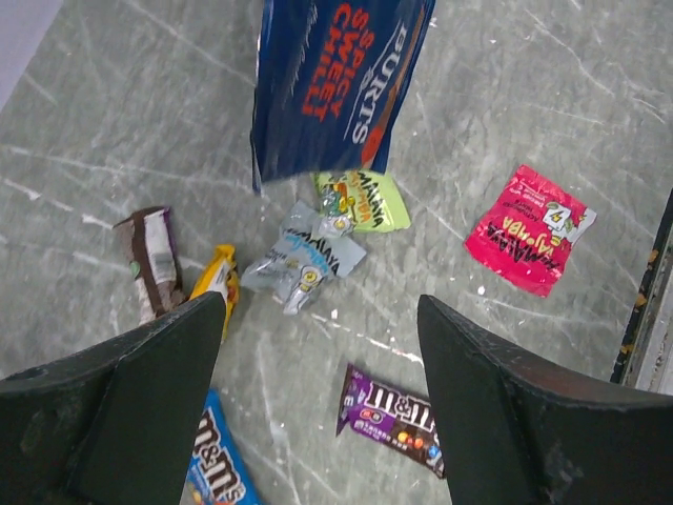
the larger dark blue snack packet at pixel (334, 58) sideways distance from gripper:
0.3 centimetres left
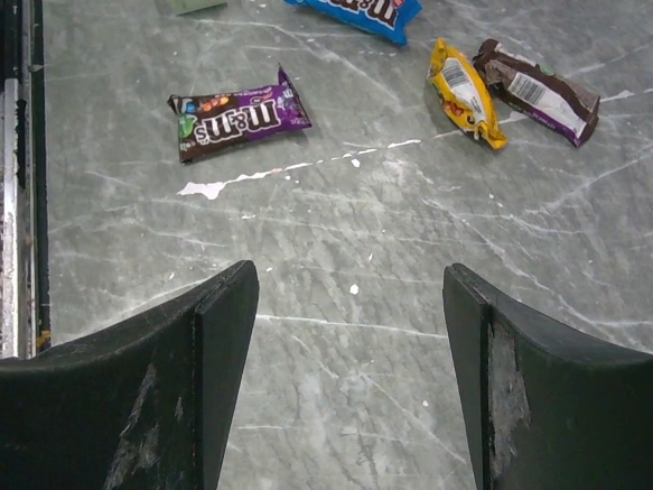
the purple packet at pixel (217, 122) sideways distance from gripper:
12.3 centimetres left
